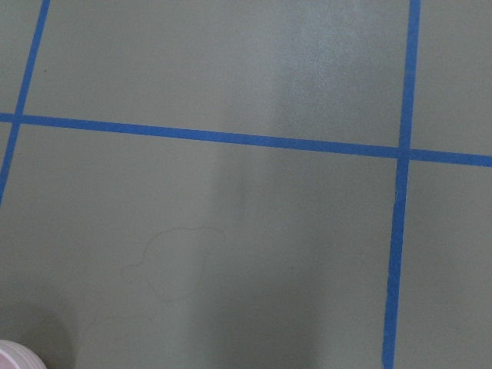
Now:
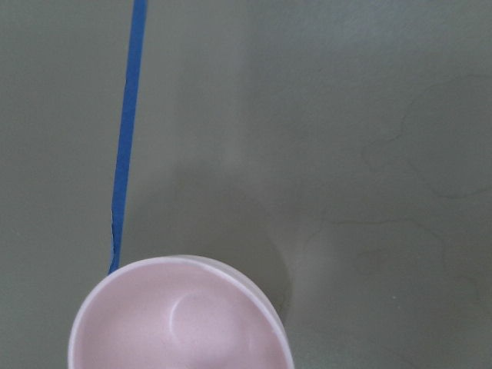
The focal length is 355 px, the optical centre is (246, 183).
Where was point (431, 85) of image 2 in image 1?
[161, 233]
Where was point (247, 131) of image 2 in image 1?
[58, 256]
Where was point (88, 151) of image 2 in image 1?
out of view
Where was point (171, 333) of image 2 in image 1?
out of view
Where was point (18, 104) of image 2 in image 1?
out of view
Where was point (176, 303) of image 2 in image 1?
out of view
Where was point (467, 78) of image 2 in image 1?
[179, 229]
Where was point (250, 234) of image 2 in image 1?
[53, 324]
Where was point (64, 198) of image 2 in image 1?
out of view
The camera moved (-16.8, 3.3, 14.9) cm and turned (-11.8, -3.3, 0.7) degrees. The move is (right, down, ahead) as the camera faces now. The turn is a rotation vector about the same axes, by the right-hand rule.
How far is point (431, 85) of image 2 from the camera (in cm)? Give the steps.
In image 1: (161, 233)
Lens distortion: small
Without the rotation = (161, 233) rotated by (11.8, 3.3, -0.7) degrees = (183, 160)
Disparity in x = 183 - 431 = -248 px
Pixels from centre = 183 - 246 = -63 px
Depth = (focal length * move right - pixels from centre * move ahead) / disparity = (355 * (-16.8) - (-63) * 14.9) / (-248) = (-5964 - (-938.7)) / (-248) = -5025.3 / (-248) = 20.3 cm
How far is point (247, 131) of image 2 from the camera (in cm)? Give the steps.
In image 1: (58, 256)
Lens distortion: small
Without the rotation = (58, 256) rotated by (11.8, 3.3, -0.7) degrees = (87, 183)
Disparity in x = 87 - 247 = -160 px
Pixels from centre = 87 - 246 = -159 px
Depth = (focal length * move right - pixels from centre * move ahead) / disparity = (355 * (-16.8) - (-159) * 14.9) / (-160) = (-5964 - (-2369.1)) / (-160) = -3594.9 / (-160) = 22.5 cm
